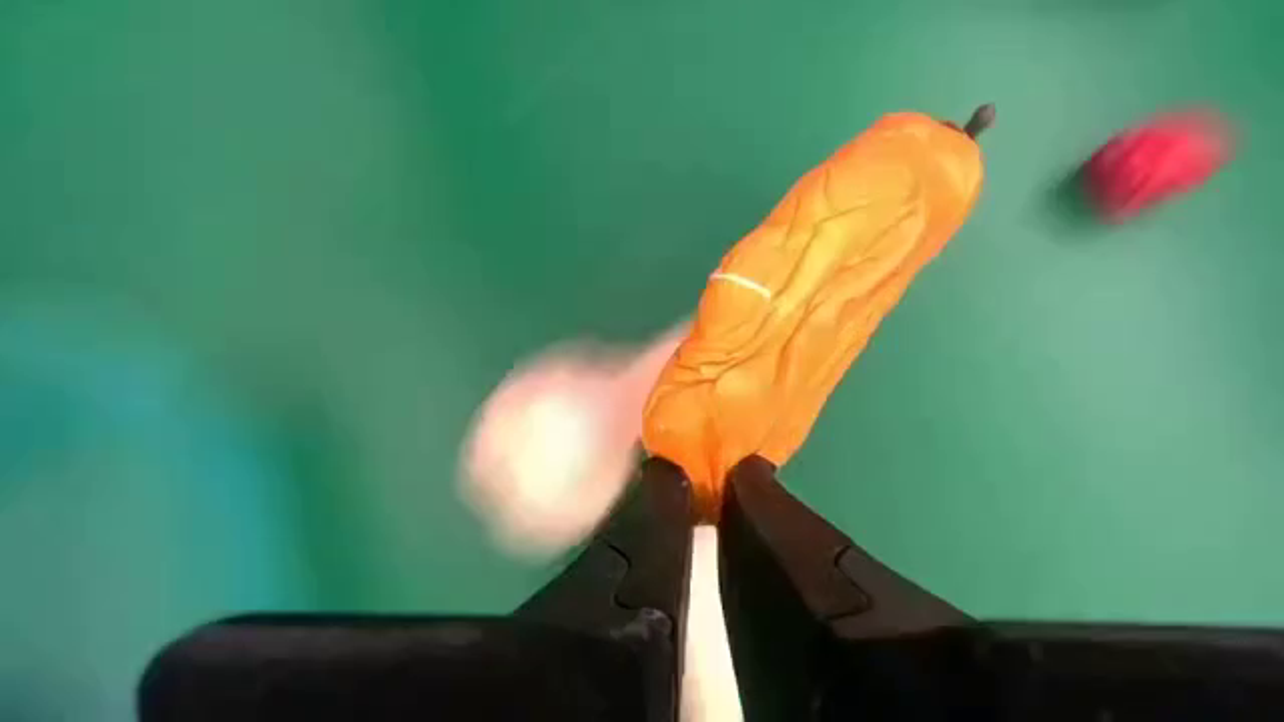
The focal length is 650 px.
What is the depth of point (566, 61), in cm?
21.0
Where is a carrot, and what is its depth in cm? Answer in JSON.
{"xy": [815, 281], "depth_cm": 12.3}
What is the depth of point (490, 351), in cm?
18.9
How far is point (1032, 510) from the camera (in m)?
0.192
